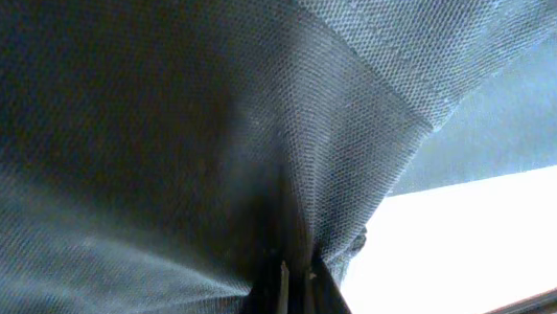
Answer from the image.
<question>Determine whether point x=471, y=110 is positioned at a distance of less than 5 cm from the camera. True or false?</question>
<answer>False.</answer>
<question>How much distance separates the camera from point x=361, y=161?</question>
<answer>The camera is 10.3 cm from point x=361, y=161.</answer>
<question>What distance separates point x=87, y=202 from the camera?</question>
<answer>9.4 cm.</answer>
